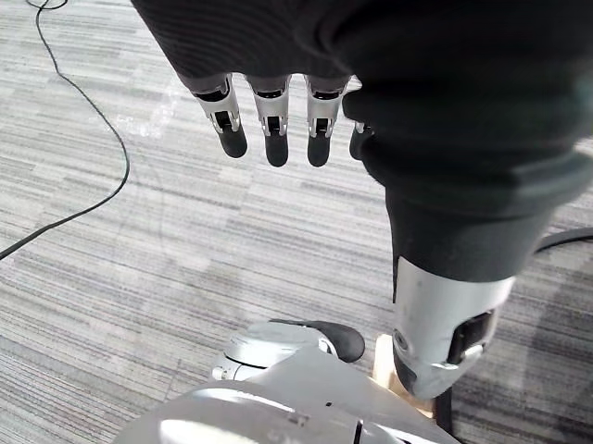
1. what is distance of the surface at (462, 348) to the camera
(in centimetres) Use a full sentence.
The estimated depth of the surface at (462, 348) from the camera is 8.5 cm.
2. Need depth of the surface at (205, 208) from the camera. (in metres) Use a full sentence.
The surface at (205, 208) lies at roughly 0.687 m from the camera.
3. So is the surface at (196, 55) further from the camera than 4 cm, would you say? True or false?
True.
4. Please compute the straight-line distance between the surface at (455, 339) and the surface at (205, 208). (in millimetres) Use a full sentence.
A string stretched from the surface at (455, 339) to the surface at (205, 208) would measure 674 mm.
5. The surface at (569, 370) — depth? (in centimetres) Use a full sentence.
The distance from the camera to the surface at (569, 370) is 52.4 cm.
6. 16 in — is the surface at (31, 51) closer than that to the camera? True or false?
False.
